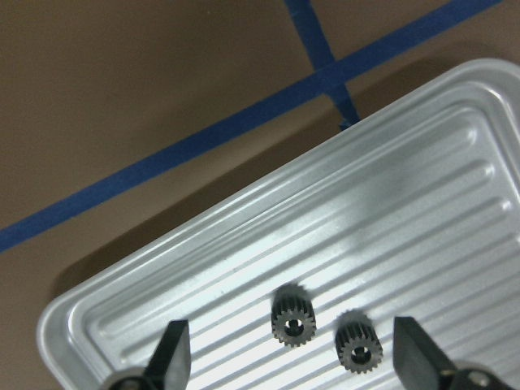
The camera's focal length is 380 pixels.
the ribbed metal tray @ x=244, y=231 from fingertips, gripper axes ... 20 mm left, 37 mm up and 26 mm forward.
